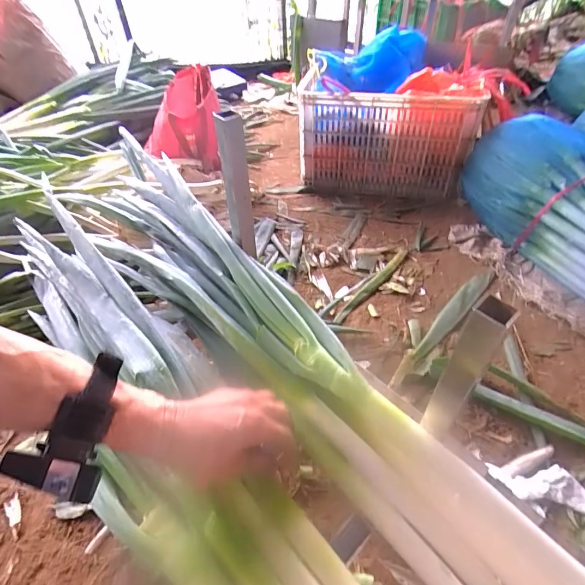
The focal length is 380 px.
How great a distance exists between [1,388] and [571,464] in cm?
76.9

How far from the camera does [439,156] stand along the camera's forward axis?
1.135 meters

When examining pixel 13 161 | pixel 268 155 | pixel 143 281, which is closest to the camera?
pixel 143 281

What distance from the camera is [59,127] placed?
1257mm

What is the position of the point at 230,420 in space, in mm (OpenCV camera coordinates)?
(-57, 117, 345)

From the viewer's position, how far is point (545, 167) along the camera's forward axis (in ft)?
2.866

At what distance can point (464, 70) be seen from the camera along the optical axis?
112.9 centimetres

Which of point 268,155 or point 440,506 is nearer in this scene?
point 440,506

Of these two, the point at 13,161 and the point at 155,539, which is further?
the point at 13,161

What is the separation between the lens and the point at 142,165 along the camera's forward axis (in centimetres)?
99.2

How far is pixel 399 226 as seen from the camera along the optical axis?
1.118 meters

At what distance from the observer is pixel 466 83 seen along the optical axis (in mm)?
1114

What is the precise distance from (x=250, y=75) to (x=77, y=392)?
81.84 inches

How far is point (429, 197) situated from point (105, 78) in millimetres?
1264

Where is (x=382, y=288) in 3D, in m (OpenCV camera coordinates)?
(0.223, -0.009, 0.929)

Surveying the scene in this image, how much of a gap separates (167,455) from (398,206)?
107.1cm

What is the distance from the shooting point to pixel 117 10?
154.2cm

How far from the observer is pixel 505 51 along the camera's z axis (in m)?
1.215

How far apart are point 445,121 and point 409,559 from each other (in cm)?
106.4

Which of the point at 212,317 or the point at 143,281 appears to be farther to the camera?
the point at 143,281

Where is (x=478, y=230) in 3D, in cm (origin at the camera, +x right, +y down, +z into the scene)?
(52.4, -17.4, 105.7)

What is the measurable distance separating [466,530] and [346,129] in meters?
1.055

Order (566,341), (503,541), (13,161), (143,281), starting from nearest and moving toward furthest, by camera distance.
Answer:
(503,541)
(143,281)
(566,341)
(13,161)
